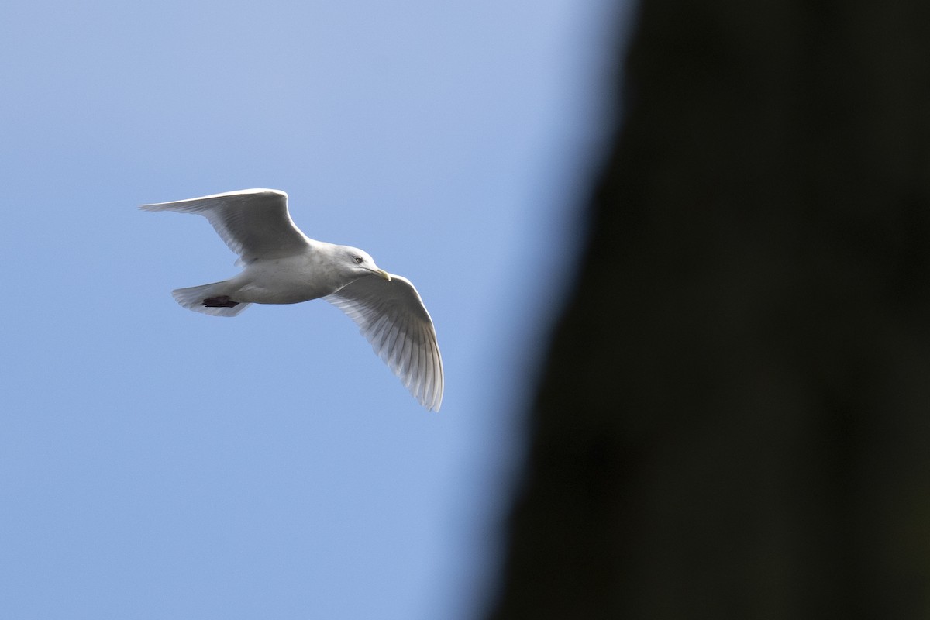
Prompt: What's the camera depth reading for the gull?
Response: Approximately 14.0 feet.

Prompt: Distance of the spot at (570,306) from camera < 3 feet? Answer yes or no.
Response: No.

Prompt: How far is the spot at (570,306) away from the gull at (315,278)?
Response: They're about 8.3 feet apart.

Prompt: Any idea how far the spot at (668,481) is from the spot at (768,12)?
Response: Roughly 1.7 feet.

